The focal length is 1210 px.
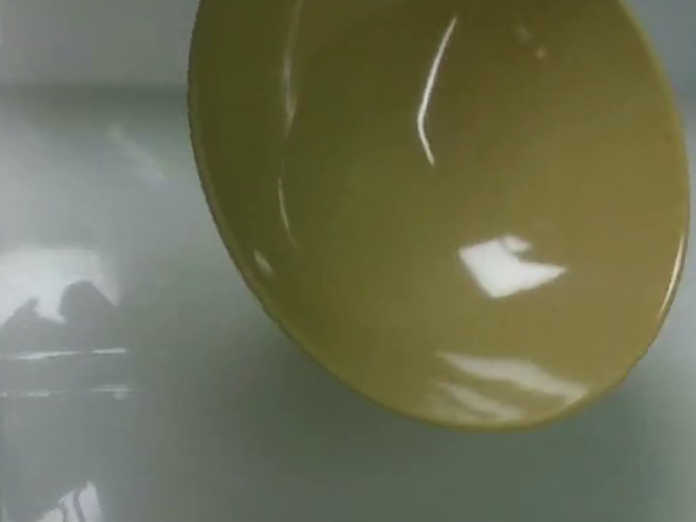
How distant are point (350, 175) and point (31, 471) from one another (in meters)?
0.175

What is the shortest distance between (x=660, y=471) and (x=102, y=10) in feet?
1.120

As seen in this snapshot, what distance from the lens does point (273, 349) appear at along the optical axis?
21.52 inches

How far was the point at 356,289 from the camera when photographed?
1.469ft

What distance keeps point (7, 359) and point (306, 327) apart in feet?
0.533

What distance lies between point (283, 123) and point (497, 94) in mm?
93

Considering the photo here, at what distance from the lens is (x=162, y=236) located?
568 mm

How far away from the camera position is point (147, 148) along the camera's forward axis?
59.9 cm

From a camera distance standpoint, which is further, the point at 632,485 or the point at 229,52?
the point at 632,485

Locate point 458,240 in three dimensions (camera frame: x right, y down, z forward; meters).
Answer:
(0.042, -0.007, 0.471)

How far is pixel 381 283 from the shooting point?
453mm

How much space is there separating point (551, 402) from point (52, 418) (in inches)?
8.05

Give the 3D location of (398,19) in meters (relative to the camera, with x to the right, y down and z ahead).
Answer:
(0.019, -0.093, 0.479)

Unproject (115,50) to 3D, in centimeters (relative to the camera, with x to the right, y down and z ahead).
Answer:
(-11.6, -10.5, 60.8)

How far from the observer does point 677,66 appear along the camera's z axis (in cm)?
70.9

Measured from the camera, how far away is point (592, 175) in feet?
1.589

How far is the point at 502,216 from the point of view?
0.479 meters

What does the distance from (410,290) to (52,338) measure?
0.166 metres

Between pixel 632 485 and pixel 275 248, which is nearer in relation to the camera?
pixel 275 248

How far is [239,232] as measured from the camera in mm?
419
